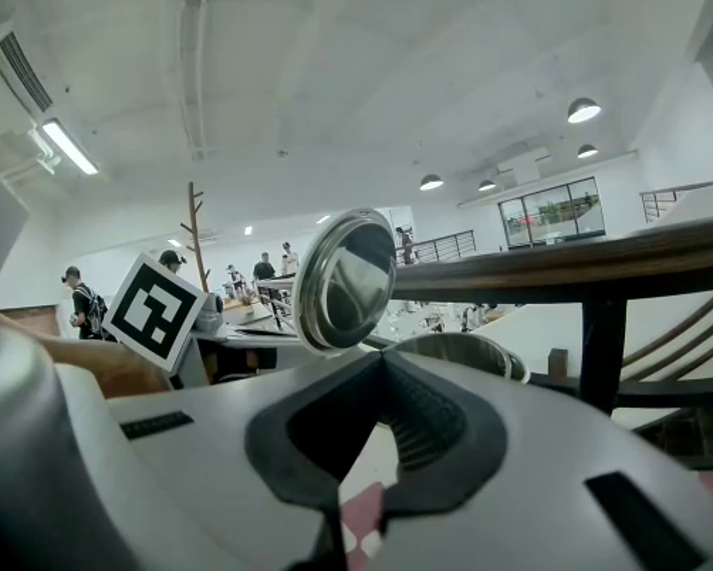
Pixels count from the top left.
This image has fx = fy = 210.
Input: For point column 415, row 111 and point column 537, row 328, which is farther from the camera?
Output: point column 415, row 111
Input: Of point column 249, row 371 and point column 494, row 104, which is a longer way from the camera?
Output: point column 494, row 104
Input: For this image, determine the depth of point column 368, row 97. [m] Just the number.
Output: 2.53
